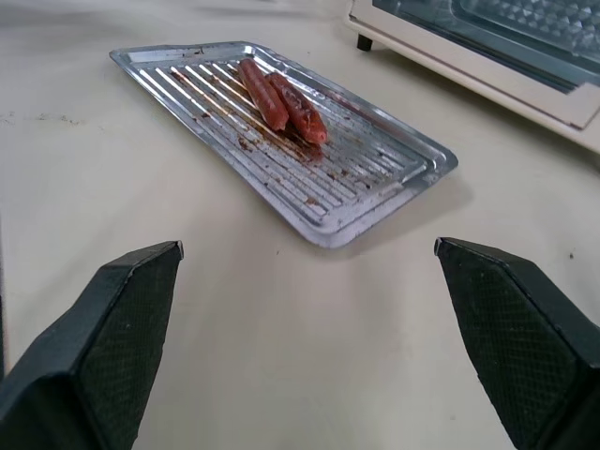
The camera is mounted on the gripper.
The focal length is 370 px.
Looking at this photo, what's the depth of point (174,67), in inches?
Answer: about 11.7in
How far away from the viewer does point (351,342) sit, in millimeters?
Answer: about 152mm
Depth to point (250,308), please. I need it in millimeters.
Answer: about 155mm
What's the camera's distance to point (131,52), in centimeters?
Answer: about 27.8cm
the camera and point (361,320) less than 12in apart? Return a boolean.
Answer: true
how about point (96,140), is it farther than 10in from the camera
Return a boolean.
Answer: false
